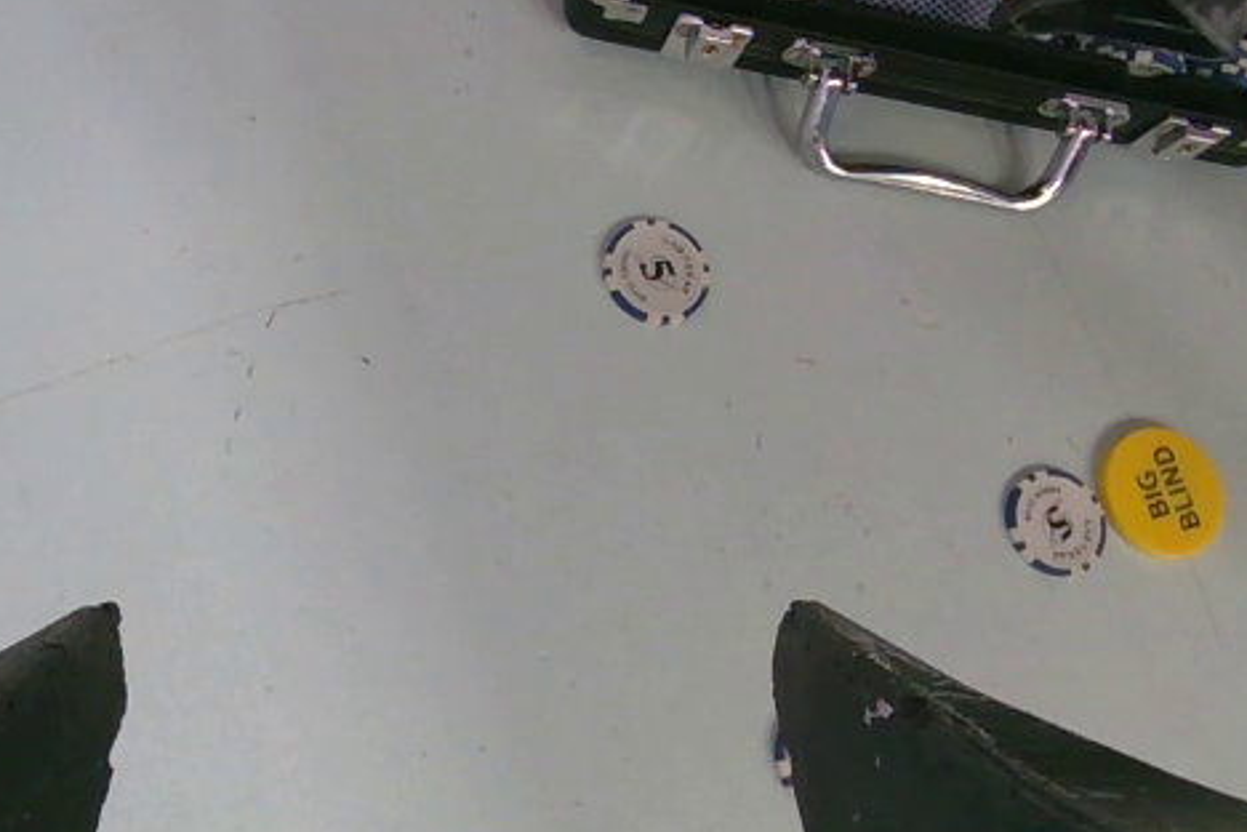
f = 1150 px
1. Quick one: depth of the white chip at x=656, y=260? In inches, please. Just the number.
16.4
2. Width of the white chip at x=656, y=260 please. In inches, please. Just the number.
1.6
